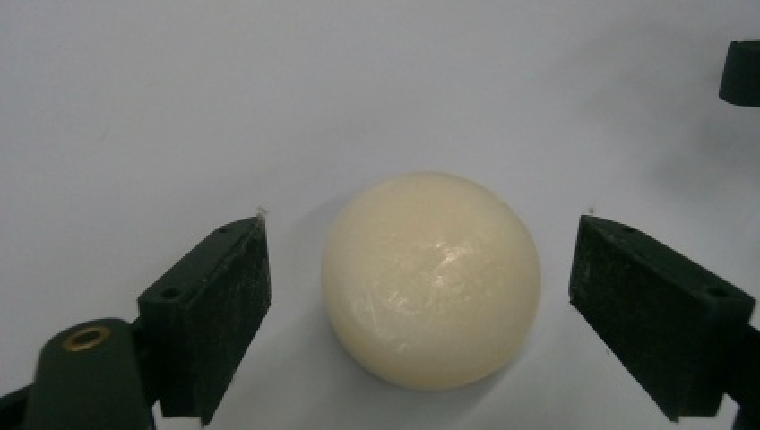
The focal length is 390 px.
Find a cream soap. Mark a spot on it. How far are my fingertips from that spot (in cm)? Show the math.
Where the fingertips would meet: at (413, 241), depth ≈ 11.4 cm
Cream soap: at (432, 278), depth ≈ 10.6 cm
Forward = object depth - fingertip depth = 10.6 - 11.4 = -0.8 cm
Right of the fingertips ≈ 0.5 cm
Down from the fingertips ≈ 1.0 cm
Total distance = √(forward² + right² + down²) = √((-0.8)² + 0.5² + 1.0²) = 1.4 cm
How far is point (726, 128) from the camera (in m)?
0.196
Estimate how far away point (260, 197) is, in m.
0.159
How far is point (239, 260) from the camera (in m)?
0.080
